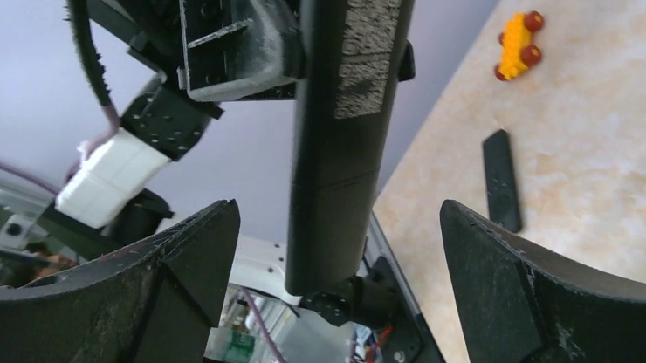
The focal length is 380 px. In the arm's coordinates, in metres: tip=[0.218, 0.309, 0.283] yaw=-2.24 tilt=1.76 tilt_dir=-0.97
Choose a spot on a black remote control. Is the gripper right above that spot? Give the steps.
Black remote control: pixel (505, 209)
Where the gripper would land: (336, 208)
Gap right in the picture: about -0.044 m (as if seen from straight overhead; perspective puts the point's pixel right of the landing spot)
Gap up in the picture: about 0.220 m
Picture right, in the arm's axes = (cos(yaw), sin(yaw)) = (cos(-2.24), sin(-2.24)) = (-0.620, -0.784)
Picture up, in the arm's axes = (-sin(yaw), cos(yaw)) = (0.784, -0.620)
Move = gap right * picture right + gap up * picture up = -0.044 * (-0.620, -0.784) + 0.220 * (0.784, -0.620) = (0.200, -0.102) m
New position = tip + move = (0.218, 0.309) + (0.200, -0.102) = (0.418, 0.207) m
Distance to move = sqrt(0.200^2 + (-0.102)^2) = 0.225 m
Lined up (within 0.02 m)? 0.225 >= 0.02, so no
